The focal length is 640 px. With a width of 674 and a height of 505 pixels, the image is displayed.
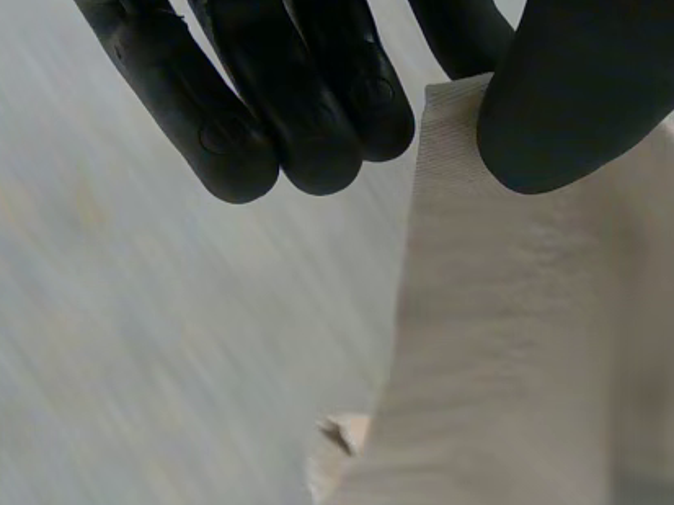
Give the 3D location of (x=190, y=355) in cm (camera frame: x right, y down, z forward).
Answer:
(-13.4, 9.3, 61.3)

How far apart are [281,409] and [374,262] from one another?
166mm

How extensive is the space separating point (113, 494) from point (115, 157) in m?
0.300

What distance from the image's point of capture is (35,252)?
0.588 metres

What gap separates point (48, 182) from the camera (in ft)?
1.938

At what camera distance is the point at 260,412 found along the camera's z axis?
2.050 ft

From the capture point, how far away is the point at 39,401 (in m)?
0.589

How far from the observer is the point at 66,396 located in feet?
1.945

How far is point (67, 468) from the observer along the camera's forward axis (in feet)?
1.944

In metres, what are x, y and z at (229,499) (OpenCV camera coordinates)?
(-0.098, 0.226, 0.619)

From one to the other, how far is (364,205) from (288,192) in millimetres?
78

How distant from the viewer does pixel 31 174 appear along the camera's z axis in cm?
58.8

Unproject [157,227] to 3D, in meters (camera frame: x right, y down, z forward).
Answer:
(-0.165, -0.024, 0.608)

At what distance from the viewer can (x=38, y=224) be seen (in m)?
0.589

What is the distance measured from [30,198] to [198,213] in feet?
0.474

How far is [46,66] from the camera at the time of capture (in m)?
0.591

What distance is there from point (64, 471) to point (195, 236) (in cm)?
23.1

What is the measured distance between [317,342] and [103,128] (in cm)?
28.3
